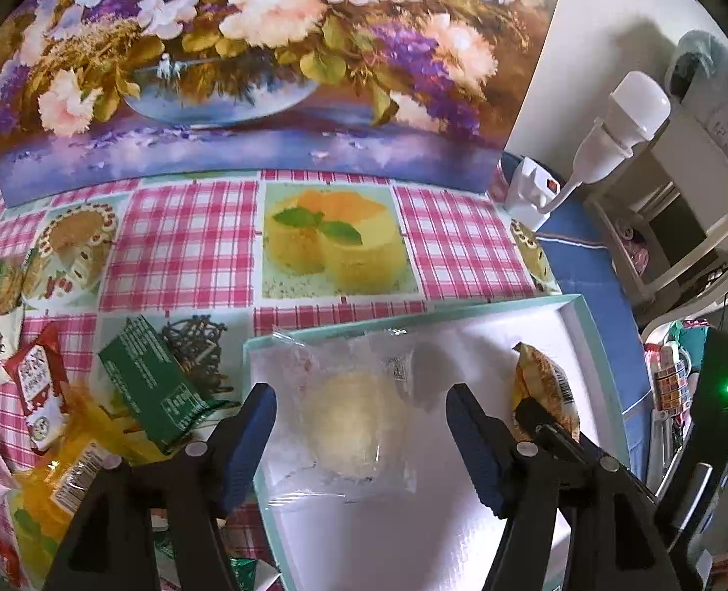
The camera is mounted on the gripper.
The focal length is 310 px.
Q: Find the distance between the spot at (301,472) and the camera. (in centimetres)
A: 14.9
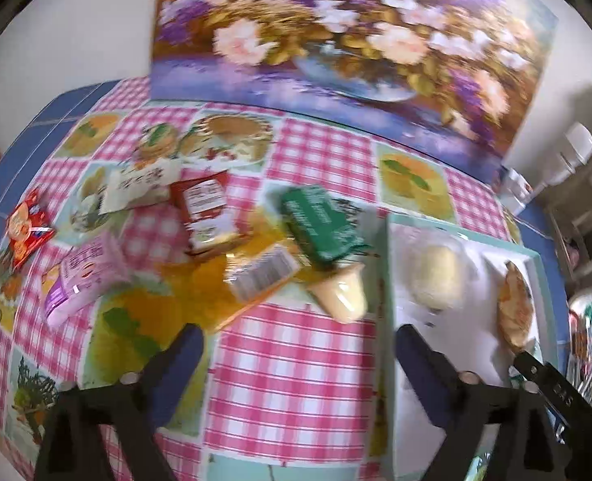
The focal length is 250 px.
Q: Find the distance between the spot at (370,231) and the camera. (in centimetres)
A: 23.7
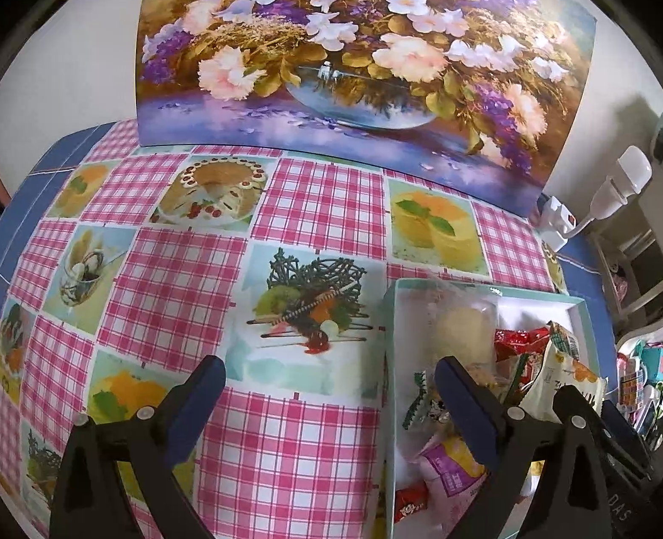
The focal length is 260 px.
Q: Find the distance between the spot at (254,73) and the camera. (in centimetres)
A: 22.1
